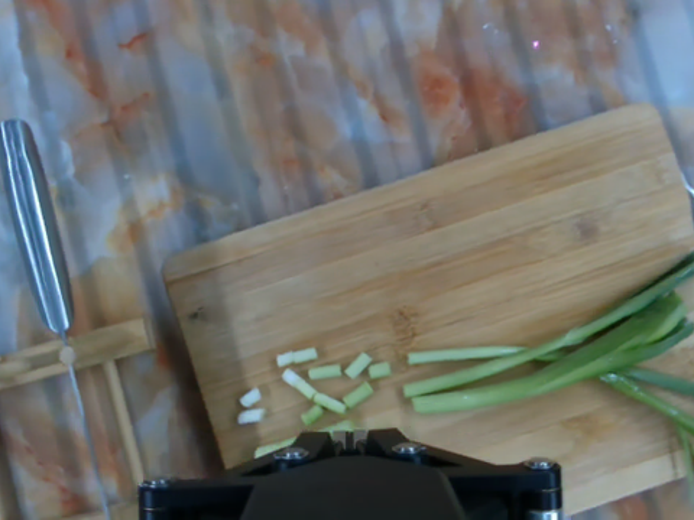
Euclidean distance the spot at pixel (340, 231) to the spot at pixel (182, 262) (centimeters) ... 10.4
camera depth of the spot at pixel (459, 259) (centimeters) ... 42.2
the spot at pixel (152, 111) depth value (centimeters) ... 44.8
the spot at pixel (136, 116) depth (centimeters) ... 44.8
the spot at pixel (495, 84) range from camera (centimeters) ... 44.6
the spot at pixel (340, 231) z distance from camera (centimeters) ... 42.5
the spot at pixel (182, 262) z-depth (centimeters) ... 42.5
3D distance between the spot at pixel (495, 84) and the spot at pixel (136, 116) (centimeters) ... 24.5
